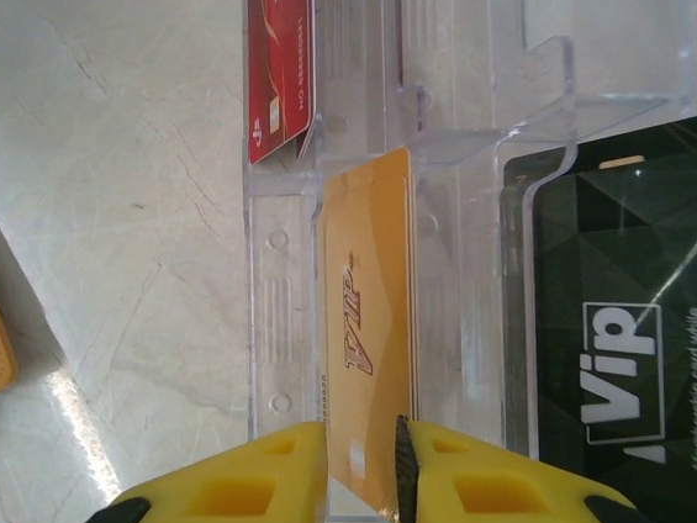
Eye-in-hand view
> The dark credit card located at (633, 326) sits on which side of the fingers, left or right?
right
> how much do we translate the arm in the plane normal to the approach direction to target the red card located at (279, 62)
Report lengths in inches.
left: 1.1 inches, up: 2.5 inches
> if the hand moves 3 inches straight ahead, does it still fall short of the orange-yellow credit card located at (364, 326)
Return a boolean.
false
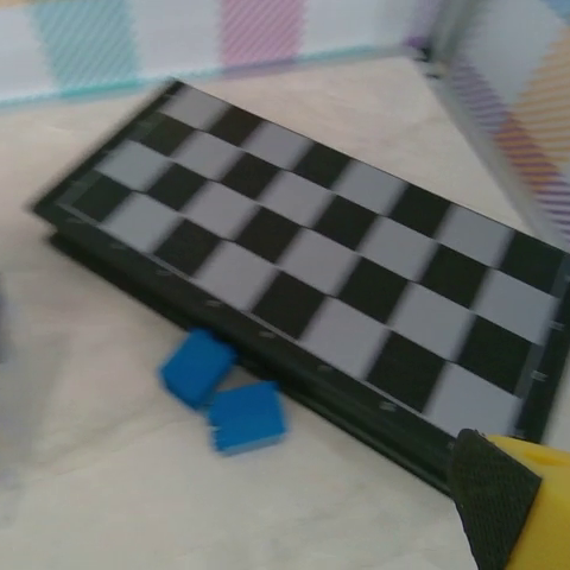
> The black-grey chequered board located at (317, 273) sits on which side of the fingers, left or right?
right
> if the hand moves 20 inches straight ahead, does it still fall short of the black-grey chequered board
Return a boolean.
false
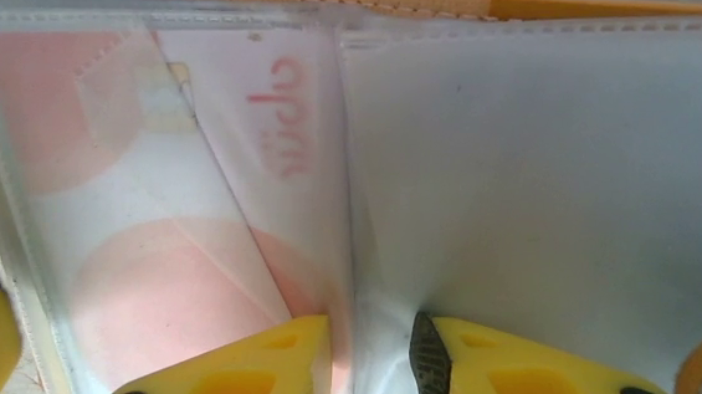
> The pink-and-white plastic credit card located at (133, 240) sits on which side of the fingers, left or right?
left
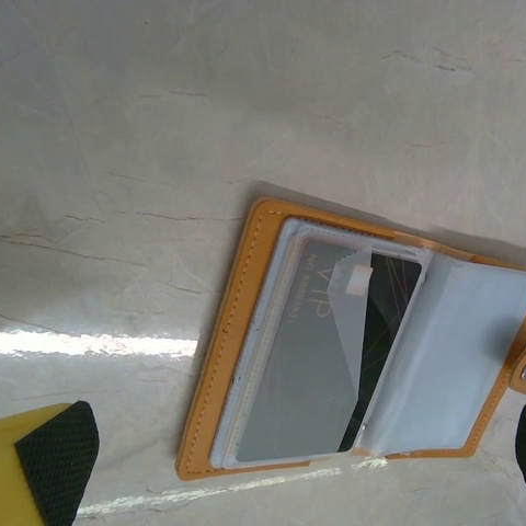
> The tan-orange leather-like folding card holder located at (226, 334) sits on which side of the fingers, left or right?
left
